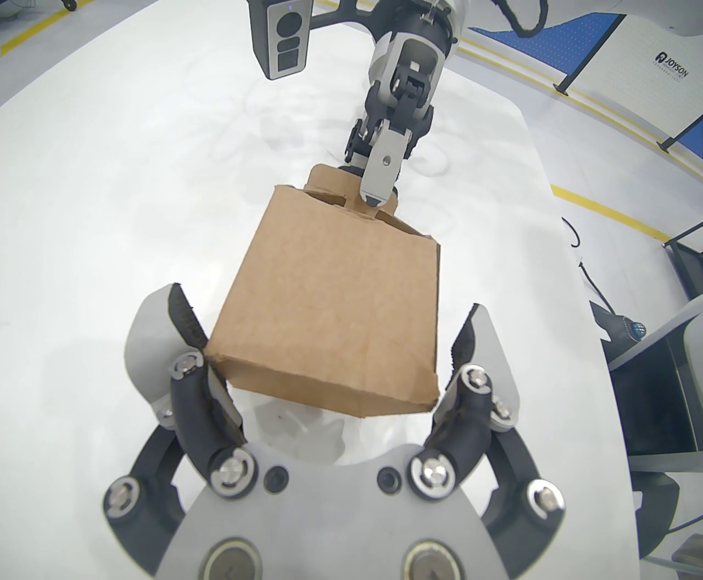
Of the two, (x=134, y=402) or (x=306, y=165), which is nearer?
(x=134, y=402)

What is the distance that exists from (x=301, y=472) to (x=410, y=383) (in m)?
0.048

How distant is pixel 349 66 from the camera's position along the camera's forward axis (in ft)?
1.154

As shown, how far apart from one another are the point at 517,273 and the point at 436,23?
22.5 centimetres

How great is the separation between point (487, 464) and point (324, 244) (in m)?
0.179

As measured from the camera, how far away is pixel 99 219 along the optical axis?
0.172 m

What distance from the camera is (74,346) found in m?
0.137

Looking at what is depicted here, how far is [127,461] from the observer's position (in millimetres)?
123

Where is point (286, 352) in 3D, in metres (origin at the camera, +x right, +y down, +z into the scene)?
(-0.016, 0.018, 0.084)

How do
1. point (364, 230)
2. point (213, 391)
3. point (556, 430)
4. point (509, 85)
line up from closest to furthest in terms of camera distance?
point (213, 391), point (364, 230), point (556, 430), point (509, 85)

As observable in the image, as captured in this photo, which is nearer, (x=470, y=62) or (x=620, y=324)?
(x=620, y=324)

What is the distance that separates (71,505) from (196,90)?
0.338m

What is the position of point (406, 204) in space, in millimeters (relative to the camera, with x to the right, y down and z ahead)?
(69, -89, 257)

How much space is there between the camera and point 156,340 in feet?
0.250

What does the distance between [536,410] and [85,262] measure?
1.098 ft

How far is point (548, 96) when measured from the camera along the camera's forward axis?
2.178 m

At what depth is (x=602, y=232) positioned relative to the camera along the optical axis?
1408 millimetres

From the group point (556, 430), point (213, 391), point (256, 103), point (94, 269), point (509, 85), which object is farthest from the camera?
point (509, 85)

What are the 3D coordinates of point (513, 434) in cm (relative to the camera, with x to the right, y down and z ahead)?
(5.4, 4.2, 7.6)

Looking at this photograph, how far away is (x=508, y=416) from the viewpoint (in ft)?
0.251

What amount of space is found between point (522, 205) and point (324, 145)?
0.249 meters

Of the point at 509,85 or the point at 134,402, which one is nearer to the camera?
the point at 134,402

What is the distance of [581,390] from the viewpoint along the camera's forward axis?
216 millimetres
